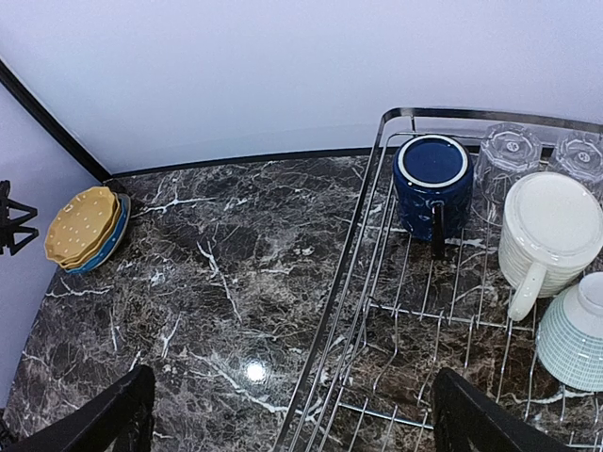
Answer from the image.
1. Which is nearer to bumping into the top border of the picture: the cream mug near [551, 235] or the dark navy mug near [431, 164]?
the dark navy mug
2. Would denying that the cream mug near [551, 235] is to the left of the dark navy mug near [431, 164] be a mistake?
no
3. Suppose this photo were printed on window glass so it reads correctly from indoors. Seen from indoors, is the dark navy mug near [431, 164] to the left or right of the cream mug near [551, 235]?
left
